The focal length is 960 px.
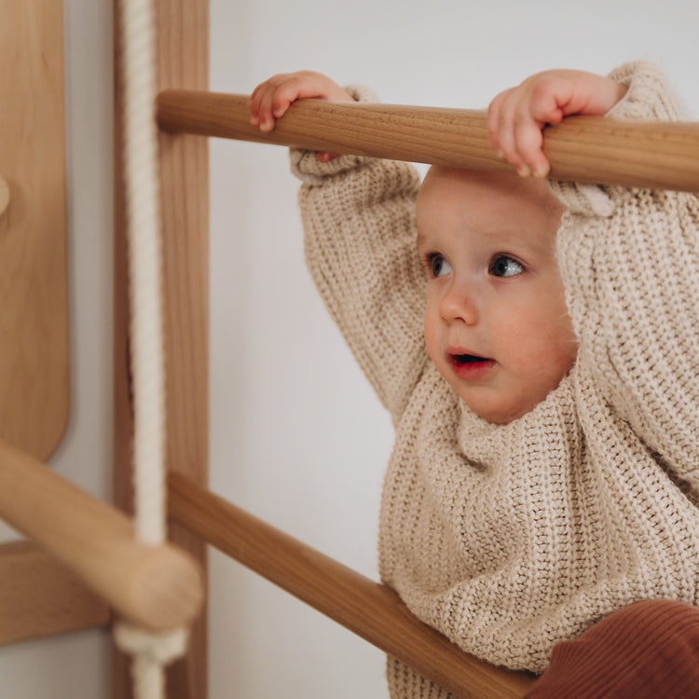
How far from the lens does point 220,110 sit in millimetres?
695

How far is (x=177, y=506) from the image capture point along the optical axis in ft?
2.59

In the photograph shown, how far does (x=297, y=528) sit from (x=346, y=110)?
563mm

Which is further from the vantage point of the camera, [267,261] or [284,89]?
[267,261]

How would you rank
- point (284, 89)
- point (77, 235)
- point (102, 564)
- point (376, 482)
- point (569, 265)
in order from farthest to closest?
1. point (376, 482)
2. point (77, 235)
3. point (284, 89)
4. point (569, 265)
5. point (102, 564)

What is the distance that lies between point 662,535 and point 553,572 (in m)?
0.08

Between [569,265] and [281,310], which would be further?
[281,310]

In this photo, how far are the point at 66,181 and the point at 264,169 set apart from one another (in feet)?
0.64

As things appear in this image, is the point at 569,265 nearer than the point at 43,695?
Yes

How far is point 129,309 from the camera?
0.82 meters

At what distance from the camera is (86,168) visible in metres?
0.82

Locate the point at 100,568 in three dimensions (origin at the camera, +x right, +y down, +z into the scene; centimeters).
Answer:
(-8, 7, 31)

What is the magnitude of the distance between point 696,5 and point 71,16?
0.78 m

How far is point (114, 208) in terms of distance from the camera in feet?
2.72

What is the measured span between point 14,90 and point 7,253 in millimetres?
129

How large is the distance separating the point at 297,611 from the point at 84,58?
1.95ft

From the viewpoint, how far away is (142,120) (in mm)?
303

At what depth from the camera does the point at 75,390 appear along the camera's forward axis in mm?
851

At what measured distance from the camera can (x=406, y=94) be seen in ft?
3.29

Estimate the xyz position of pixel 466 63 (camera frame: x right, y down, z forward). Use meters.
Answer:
(0.13, -0.31, 1.04)

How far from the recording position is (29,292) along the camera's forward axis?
2.60 feet

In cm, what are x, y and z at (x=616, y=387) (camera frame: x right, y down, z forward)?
(15, 2, 54)

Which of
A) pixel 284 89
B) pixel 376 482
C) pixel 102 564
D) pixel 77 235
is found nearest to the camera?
pixel 102 564
